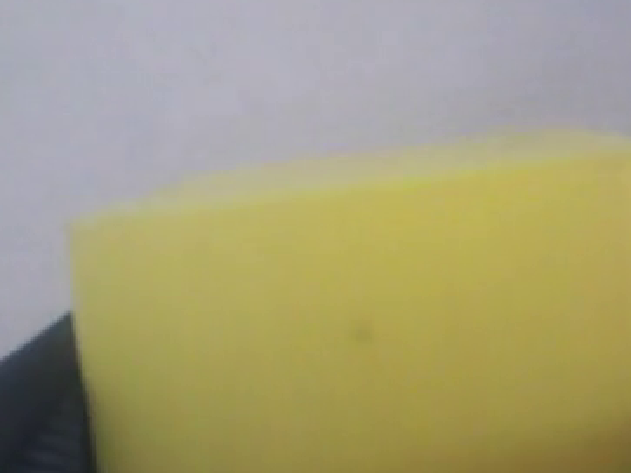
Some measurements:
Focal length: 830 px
Order pixel (518, 87) and pixel (591, 244) by distance to the camera: which is closest? Pixel (591, 244).
Pixel (508, 284): less than 150 millimetres from camera? Yes or no? Yes.
In the actual world, pixel (398, 428) is how far from pixel (518, 87) (millimeters)? A rough figure will do. Spell it out. One hundred fourteen millimetres.
Find out if pixel (298, 286) is farther than 40 millimetres from the camera
Yes or no? Yes.
pixel (166, 333) further than 60 millimetres from cam
Yes or no? Yes.
